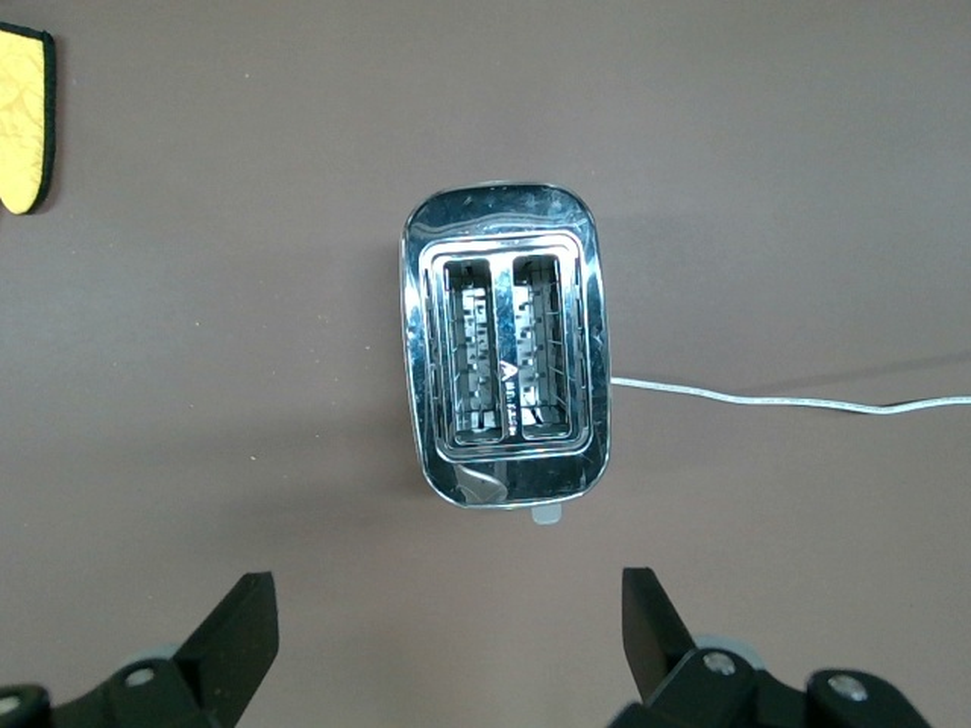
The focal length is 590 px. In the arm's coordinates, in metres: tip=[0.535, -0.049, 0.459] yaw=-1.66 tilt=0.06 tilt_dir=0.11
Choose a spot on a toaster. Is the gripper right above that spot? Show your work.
Toaster: at (507, 348)
Spot straight below the gripper: (476, 419)
Offset right in the picture ≈ 0.025 m
Offset up in the picture ≈ 0.055 m
Picture right, in the arm's axes = (cos(yaw), sin(yaw)) = (cos(-1.66), sin(-1.66)) = (-0.089, -0.996)
Picture up, in the arm's axes = (-sin(yaw), cos(yaw)) = (0.996, -0.089)
Move = offset right * picture right + offset up * picture up = 0.025 * (-0.089, -0.996) + 0.055 * (0.996, -0.089) = (0.053, -0.030) m
Target = tip + move = (0.535, -0.049) + (0.053, -0.030) = (0.588, -0.079) m
Distance to move = sqrt(0.053^2 + (-0.030)^2) = 0.061 m
Lined up (within 0.02 m)? 0.061 >= 0.02, so no
